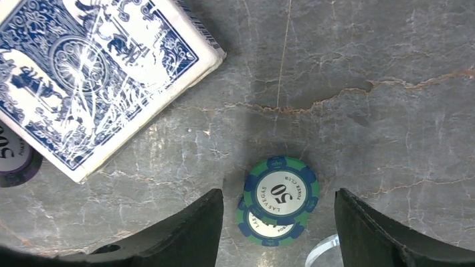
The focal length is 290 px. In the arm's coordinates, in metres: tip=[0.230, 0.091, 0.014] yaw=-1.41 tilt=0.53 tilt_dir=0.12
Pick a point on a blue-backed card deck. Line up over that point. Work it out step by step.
Blue-backed card deck: at (102, 57)
Where the gripper would land: (278, 191)
Gap right in the image ≈ -0.069 m
Gap up in the image ≈ 0.066 m
Image right, in the arm's axes = (cos(yaw), sin(yaw)) = (cos(-1.41), sin(-1.41)) = (0.160, -0.987)
Image up, in the arm's axes = (-sin(yaw), cos(yaw)) = (0.987, 0.160)
Move = gap right × image right + gap up × image up = -0.069 × (0.160, -0.987) + 0.066 × (0.987, 0.160) = (0.054, 0.079) m
Goal = tip + move = (0.230, 0.091) + (0.054, 0.079) = (0.284, 0.170) m
Length of the move = √(0.054² + 0.079²) = 0.096 m
Lined up before the move (within 0.02 m)? 0.096 ≥ 0.02, so no
